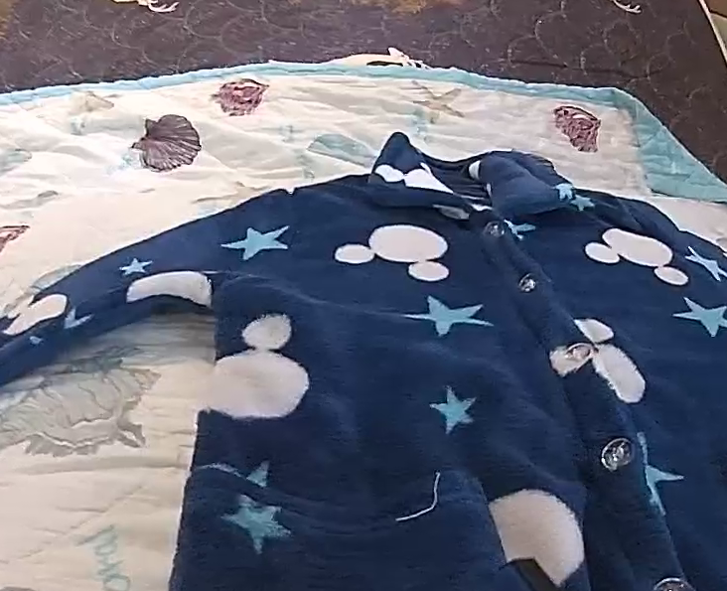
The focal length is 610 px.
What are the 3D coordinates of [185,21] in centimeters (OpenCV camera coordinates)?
(-31.7, -54.7, 108.1)

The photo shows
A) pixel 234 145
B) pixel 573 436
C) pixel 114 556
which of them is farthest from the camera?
pixel 234 145

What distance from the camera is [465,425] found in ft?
1.07

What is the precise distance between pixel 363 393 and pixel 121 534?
15.3 centimetres

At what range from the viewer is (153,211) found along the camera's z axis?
685mm

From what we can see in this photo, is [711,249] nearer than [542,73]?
Yes

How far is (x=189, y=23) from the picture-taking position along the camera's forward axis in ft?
3.54

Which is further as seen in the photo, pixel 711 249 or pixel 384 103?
pixel 384 103

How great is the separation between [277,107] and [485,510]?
2.605 feet

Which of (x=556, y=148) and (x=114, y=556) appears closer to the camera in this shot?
(x=114, y=556)

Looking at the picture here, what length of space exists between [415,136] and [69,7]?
77.5cm

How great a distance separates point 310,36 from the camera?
1.07m

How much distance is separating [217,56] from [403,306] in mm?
825

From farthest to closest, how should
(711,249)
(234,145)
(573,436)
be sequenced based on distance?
(234,145)
(711,249)
(573,436)

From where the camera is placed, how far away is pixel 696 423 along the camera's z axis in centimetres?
33.5

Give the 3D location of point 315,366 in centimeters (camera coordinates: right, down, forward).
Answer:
(-2.8, 4.2, 36.2)

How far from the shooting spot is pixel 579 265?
0.49 m

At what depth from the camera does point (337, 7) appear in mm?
1099

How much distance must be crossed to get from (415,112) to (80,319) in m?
0.68

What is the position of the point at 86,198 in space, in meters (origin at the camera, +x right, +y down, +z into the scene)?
(-0.355, -0.139, 0.746)

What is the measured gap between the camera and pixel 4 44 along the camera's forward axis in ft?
3.41

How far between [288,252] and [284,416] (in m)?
0.19

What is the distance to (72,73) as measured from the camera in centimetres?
103.5
